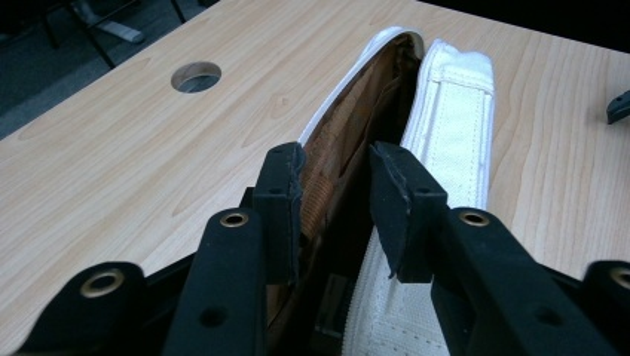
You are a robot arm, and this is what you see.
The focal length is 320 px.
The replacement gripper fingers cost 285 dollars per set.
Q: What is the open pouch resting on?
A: a wood-grain table
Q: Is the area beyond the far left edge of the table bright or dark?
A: dark
Q: Order the spot at (489,163) and the spot at (134,28) by distance to the camera: which is closest? Use a full sentence.
A: Of the spot at (489,163) and the spot at (134,28), nearest the camera position is the spot at (489,163).
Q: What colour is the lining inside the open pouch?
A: The lining is brown.
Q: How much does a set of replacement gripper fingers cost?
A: 285 dollars
Q: Guess how far the pouch seen at (452,111) is from the lens. Measure in inches. Use a full sentence.
A: Looking through the camera, the pouch seen at (452,111) is about 5.6 inches away.
